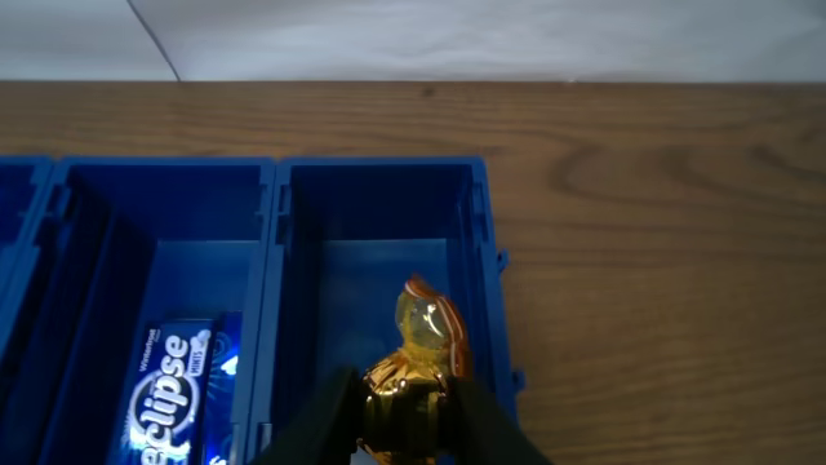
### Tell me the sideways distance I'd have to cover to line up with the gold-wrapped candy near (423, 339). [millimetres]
My estimate is 3mm right.

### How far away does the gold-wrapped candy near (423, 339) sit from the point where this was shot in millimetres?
It's 95mm away.

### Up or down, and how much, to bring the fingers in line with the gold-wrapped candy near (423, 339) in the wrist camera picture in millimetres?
Shift 9mm up to line up.

